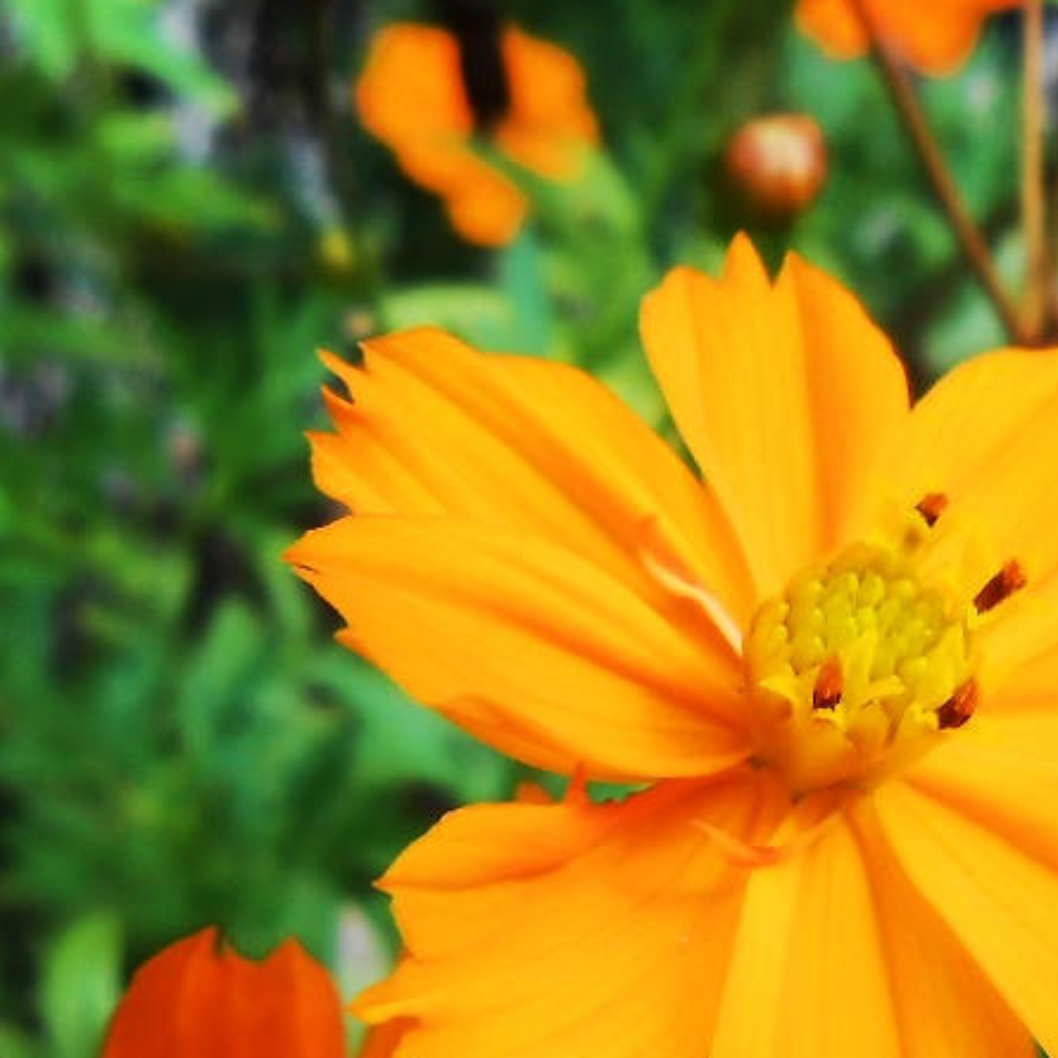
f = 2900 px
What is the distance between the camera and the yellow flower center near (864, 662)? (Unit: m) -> 0.149m.
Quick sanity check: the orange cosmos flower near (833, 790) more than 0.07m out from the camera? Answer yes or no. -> Yes.
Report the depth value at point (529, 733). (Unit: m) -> 0.138m.
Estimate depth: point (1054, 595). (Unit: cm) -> 15.7cm.
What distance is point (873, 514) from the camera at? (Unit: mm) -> 158mm.
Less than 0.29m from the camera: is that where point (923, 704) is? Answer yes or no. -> Yes.
